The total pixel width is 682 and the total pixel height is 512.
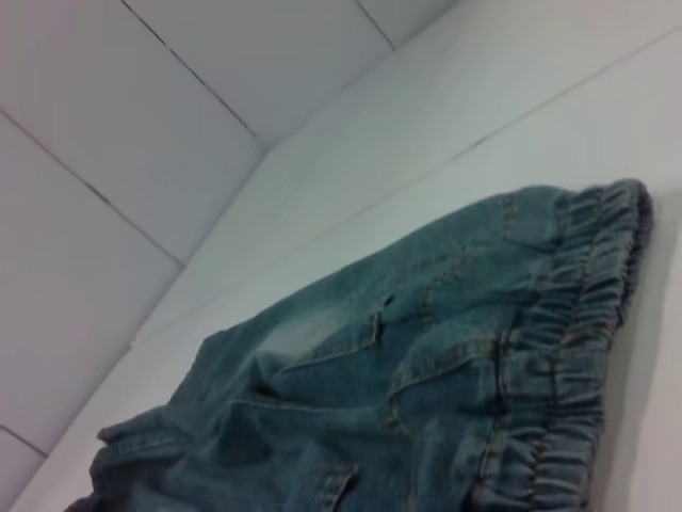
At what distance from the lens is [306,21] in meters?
1.17

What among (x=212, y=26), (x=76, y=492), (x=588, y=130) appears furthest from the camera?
(x=212, y=26)

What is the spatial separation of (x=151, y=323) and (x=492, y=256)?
0.80 meters

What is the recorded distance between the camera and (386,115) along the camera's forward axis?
35.06 inches

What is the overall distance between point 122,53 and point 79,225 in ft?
1.17

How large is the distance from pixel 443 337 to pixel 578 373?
0.222 feet

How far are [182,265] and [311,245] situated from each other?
523mm

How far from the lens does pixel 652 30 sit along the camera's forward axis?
479 millimetres

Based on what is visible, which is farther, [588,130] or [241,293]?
[241,293]

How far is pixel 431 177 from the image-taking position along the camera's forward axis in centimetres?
59.6

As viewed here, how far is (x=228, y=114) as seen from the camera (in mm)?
1346

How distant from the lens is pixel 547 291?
1.007 feet

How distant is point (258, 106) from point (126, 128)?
0.917 ft

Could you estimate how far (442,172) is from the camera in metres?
0.58

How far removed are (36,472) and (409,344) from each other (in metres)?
0.77

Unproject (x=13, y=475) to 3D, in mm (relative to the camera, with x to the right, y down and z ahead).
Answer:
(-459, 299, 894)

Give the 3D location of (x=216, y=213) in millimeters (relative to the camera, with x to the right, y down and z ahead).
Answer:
(-253, -85, 1256)

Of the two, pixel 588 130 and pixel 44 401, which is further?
pixel 44 401

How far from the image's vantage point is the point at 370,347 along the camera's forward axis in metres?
0.37

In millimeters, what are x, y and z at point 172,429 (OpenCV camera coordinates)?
(-144, 142, 535)

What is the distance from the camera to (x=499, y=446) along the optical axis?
0.879ft

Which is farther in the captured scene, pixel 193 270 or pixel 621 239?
pixel 193 270

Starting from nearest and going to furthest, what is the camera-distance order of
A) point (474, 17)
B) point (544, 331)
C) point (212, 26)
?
point (544, 331) < point (474, 17) < point (212, 26)
